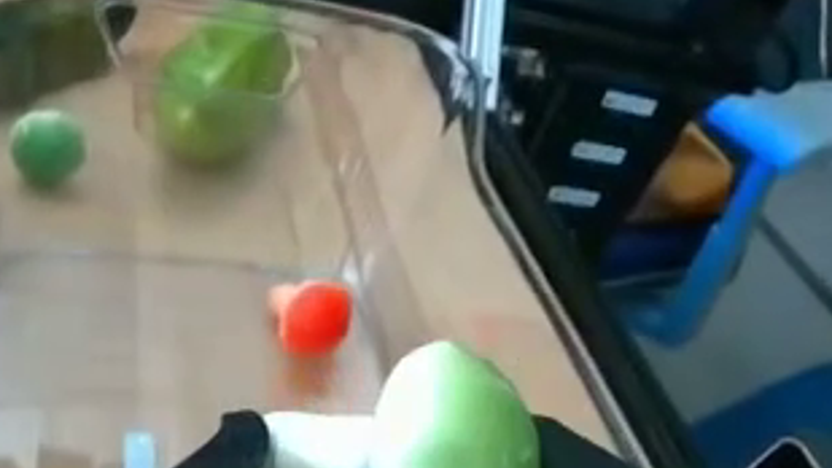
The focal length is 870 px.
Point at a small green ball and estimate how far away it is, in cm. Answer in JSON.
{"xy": [44, 133], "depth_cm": 34.8}
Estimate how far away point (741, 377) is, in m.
1.98
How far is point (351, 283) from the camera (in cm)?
36.8
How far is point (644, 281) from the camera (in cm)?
113.4
